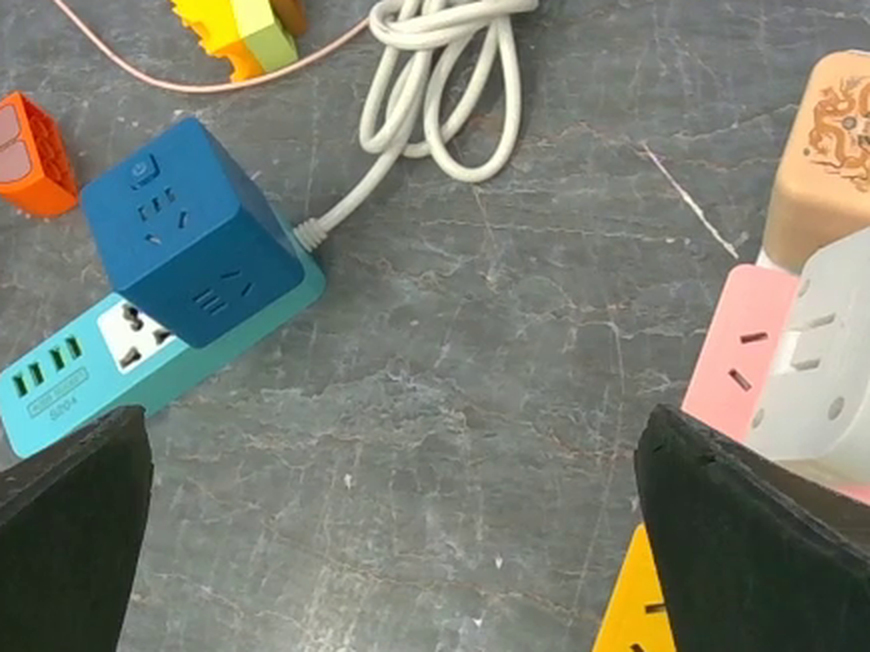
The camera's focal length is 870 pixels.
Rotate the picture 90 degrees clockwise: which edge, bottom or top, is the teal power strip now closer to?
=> top
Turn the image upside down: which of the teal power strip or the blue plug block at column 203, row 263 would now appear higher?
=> the teal power strip
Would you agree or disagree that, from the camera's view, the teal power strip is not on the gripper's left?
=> disagree
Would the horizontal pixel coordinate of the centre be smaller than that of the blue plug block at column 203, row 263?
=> no
